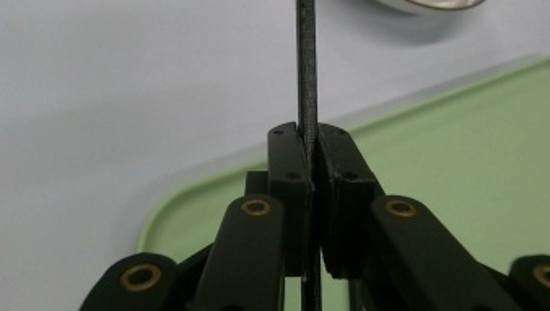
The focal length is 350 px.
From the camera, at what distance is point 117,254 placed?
0.155 metres

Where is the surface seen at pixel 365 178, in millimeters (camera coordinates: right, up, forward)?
(20, -5, 79)

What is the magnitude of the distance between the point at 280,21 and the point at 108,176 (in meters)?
0.139

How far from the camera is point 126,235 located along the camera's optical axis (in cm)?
15.8

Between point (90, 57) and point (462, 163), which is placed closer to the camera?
point (90, 57)

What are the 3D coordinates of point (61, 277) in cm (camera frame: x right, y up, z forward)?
(-8.9, -5.1, 14.5)

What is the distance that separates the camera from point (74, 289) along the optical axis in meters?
0.146

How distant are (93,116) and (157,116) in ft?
0.096

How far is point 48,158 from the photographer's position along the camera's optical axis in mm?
156

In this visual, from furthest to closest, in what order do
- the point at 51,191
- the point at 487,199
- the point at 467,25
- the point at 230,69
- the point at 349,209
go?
1. the point at 467,25
2. the point at 487,199
3. the point at 230,69
4. the point at 51,191
5. the point at 349,209

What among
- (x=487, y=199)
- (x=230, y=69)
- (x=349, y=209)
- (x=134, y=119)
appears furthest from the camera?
(x=487, y=199)

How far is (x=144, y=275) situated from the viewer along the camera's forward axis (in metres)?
0.061

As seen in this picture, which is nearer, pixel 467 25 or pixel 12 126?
pixel 12 126

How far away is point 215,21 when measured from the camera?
8.13 inches

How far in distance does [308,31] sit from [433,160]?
16.3 cm

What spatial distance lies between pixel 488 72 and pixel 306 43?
243 millimetres

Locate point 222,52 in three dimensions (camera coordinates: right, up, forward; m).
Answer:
(-0.031, 0.059, 0.202)

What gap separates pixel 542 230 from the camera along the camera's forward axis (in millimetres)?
242

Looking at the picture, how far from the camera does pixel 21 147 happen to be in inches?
6.03

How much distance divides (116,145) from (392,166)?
15.4 cm

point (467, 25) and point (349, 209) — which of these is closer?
point (349, 209)

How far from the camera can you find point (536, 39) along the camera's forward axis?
0.312 m

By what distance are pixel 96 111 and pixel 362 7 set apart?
0.622ft
